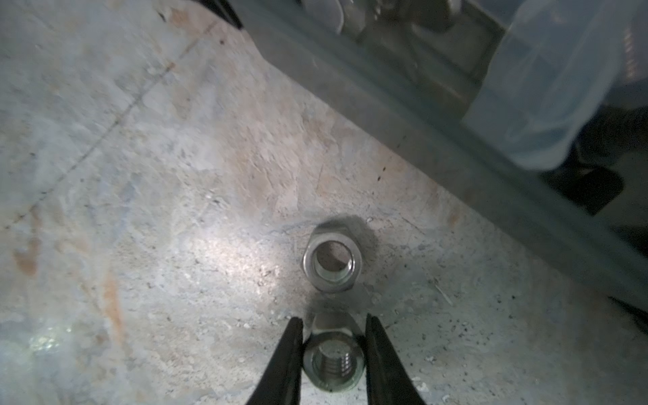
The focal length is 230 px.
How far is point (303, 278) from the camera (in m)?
0.103
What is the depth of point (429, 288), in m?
0.103
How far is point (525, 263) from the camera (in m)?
0.102
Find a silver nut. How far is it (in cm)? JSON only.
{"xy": [331, 263], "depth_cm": 10.1}
